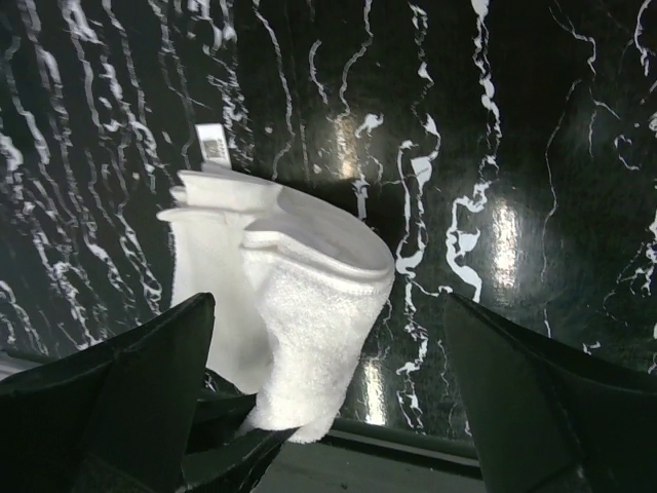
Is the spot at pixel (174, 312) or the spot at pixel (88, 184) the nearer one? Answer in a sentence.
Answer: Between the spot at pixel (174, 312) and the spot at pixel (88, 184), the one more in the foreground is the spot at pixel (174, 312).
Give me the depth of the spot at pixel (258, 457). Answer in a sentence.
Answer: Looking through the camera, the spot at pixel (258, 457) is about 31.1 cm away.
Farther one, the spot at pixel (139, 141) or the spot at pixel (491, 77)? Answer in a sentence.
Answer: Of the spot at pixel (139, 141) and the spot at pixel (491, 77), the more remote from the camera is the spot at pixel (139, 141).
What's the camera depth reading for the spot at pixel (615, 266)? Answer in a sentence.
Answer: The camera sees the spot at pixel (615, 266) at a depth of 26.1 cm.
Estimate the distance that separates the spot at pixel (174, 312) and the spot at pixel (584, 270). Answer in a sentence.
Answer: Taking depth into account, the spot at pixel (174, 312) and the spot at pixel (584, 270) are 26.4 cm apart.
